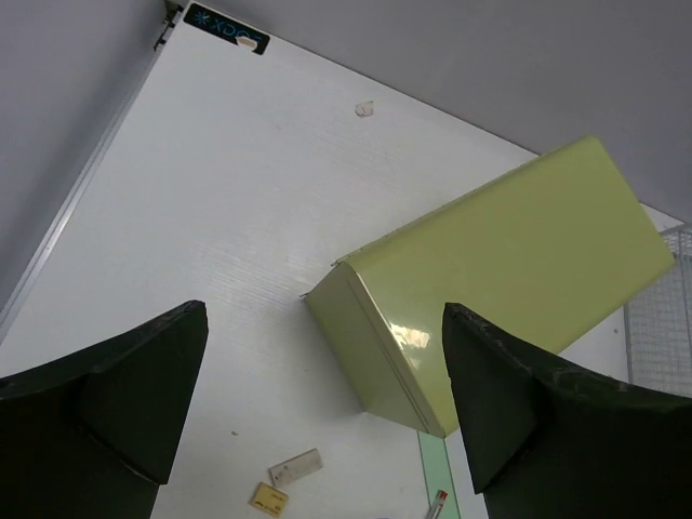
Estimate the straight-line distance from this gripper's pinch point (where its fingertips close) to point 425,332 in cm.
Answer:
17.6

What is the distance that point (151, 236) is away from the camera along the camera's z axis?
47.9 centimetres

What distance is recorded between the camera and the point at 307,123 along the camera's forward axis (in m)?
0.556

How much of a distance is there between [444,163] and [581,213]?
0.821 feet

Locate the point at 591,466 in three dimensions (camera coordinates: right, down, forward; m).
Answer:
(0.037, 0.030, 0.062)

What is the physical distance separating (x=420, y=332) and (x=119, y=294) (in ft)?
1.092

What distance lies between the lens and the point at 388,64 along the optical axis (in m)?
0.563

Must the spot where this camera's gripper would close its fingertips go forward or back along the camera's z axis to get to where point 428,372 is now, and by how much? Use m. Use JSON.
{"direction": "forward", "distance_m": 0.153}

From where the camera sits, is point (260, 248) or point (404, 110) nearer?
point (260, 248)

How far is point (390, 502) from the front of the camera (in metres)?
0.471

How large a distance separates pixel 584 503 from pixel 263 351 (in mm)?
433

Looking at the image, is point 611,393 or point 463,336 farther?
point 463,336

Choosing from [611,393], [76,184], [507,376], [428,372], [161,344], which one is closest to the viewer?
[611,393]

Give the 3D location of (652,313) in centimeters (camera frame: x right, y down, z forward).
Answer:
(42.7, 6.7, 56.9)

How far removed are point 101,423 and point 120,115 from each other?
0.527m

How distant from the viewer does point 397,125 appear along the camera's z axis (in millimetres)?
586

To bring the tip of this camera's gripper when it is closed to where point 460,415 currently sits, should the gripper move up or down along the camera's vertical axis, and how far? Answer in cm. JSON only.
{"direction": "down", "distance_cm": 2.9}

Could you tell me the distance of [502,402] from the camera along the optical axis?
0.308ft

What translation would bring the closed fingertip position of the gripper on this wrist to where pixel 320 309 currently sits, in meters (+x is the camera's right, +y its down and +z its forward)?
(-0.013, 0.032, 0.304)

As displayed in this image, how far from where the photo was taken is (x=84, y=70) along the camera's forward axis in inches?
18.33

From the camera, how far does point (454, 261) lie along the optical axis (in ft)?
1.072

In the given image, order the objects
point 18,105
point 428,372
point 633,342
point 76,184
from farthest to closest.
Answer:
point 633,342, point 76,184, point 18,105, point 428,372

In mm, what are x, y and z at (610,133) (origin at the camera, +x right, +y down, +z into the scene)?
(358, -171, 552)

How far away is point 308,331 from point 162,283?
172mm

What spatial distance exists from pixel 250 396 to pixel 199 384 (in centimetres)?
5.6

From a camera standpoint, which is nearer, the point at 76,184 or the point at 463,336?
the point at 463,336

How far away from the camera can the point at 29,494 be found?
0.068m
